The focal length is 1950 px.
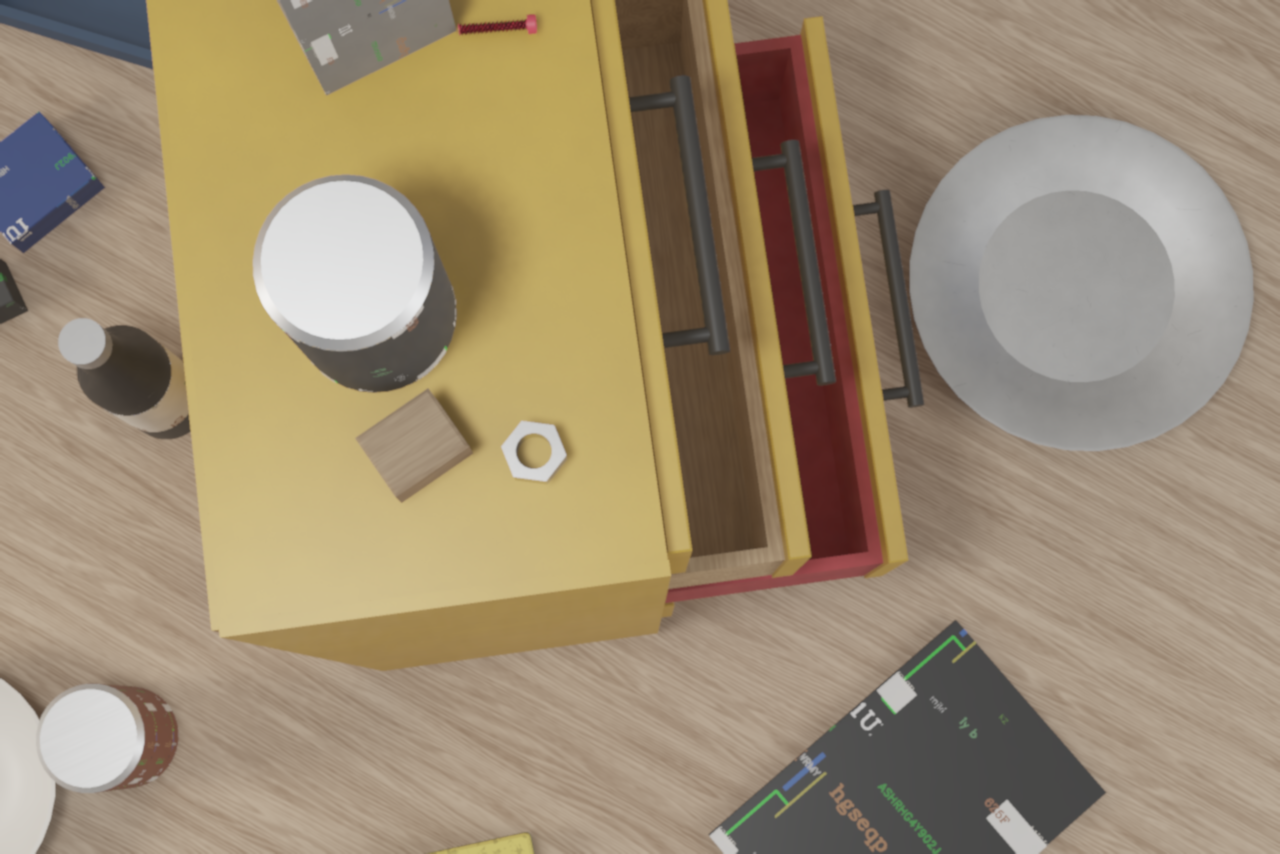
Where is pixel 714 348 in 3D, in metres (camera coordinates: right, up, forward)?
(0.037, 0.039, 0.970)

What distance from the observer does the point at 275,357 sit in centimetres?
89.8

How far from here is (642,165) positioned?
1.199 metres

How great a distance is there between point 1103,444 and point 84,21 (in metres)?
0.846

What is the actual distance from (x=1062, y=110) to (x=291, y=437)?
2.701 feet

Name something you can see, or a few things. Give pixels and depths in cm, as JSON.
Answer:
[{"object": "nut", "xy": [525, 434], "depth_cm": 87.9}, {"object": "book", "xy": [923, 770], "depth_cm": 142.2}]

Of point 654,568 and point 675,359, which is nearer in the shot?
point 654,568

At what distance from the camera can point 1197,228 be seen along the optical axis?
4.858 feet

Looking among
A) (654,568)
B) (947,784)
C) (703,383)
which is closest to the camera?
(654,568)

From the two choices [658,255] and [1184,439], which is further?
[1184,439]

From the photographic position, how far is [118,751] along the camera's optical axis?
4.343 feet

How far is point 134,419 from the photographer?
136.9 centimetres

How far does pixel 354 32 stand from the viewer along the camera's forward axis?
86.4 centimetres

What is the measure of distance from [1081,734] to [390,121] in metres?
0.777

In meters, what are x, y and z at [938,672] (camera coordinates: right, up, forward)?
(0.220, -0.181, 1.433)

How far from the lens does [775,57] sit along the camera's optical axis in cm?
126.4

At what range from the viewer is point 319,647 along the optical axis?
41.41 inches

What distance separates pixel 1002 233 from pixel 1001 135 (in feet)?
0.244
